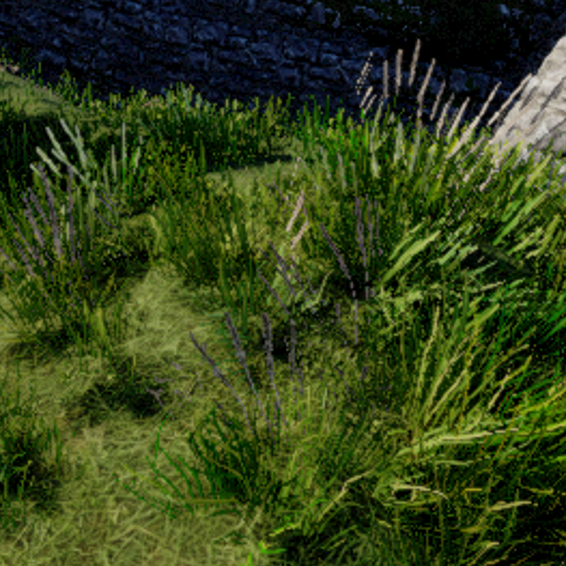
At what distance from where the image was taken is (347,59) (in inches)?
676

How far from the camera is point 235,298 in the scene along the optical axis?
4710 millimetres

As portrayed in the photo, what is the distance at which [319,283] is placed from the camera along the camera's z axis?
4.84 metres

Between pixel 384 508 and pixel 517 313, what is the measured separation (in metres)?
1.71

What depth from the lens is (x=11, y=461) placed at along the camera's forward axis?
3.91m

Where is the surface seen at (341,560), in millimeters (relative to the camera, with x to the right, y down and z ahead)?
(240, 1312, 3578)

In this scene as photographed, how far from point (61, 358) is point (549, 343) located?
3289 millimetres

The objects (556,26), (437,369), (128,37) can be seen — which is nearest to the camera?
(437,369)

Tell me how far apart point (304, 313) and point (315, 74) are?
13.7m

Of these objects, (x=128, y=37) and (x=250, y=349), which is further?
(x=128, y=37)

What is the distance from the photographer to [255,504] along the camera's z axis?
3.69 metres

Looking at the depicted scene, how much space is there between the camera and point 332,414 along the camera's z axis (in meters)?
4.06

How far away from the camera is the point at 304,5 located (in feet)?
56.2

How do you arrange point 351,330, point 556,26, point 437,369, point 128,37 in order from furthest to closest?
point 128,37 → point 556,26 → point 351,330 → point 437,369

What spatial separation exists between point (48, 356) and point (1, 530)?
1.22 metres

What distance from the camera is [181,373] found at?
4.28 m

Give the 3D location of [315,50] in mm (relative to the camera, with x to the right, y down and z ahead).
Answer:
(733, -5893, 17118)

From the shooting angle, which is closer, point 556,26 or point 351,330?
point 351,330

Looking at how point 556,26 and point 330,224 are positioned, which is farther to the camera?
point 556,26

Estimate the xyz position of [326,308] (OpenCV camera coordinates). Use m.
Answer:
(0.24, 0.14, 4.64)

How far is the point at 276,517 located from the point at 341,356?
0.91 m

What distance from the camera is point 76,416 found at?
418 cm

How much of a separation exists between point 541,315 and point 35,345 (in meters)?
3.43
